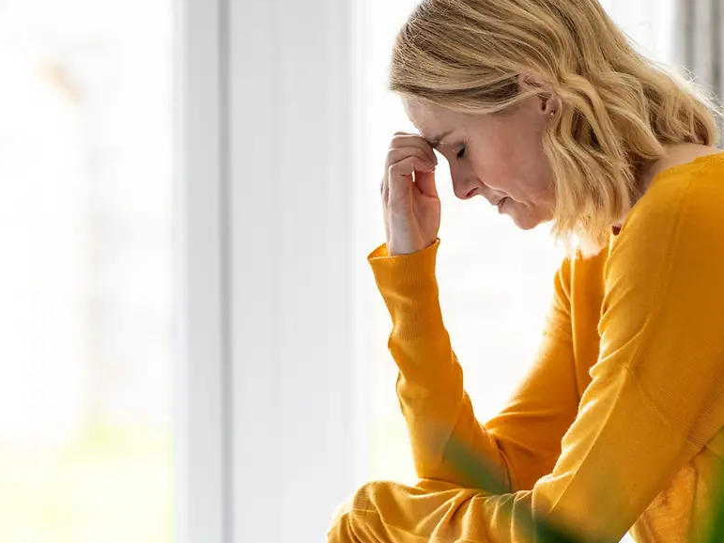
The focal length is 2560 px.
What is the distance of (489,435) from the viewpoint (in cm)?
344

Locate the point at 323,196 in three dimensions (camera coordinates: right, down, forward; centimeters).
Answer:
(-7, -14, 467)

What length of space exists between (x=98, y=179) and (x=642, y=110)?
216cm

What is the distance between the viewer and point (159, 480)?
4.91 meters

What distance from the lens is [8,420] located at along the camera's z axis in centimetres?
492

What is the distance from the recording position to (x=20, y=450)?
16.1 feet

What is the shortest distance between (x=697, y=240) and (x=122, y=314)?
2517 mm

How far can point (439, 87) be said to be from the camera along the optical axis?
2954 mm

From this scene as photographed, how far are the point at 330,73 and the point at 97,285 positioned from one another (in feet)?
2.09

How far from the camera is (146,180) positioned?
4865 millimetres

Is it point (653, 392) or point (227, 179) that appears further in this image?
point (227, 179)

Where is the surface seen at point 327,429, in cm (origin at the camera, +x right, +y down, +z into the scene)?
(-6, 29, 469)

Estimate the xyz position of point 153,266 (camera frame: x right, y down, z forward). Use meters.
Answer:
(-0.40, -0.01, 4.87)

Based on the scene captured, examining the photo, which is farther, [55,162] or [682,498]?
[55,162]

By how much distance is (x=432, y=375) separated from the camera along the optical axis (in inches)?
131

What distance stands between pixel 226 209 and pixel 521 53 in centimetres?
187

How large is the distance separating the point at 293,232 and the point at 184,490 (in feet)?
1.73

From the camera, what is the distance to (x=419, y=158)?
10.9 ft

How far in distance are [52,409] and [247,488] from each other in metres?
0.47

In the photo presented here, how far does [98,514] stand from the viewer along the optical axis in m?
4.96

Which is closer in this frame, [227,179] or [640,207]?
[640,207]
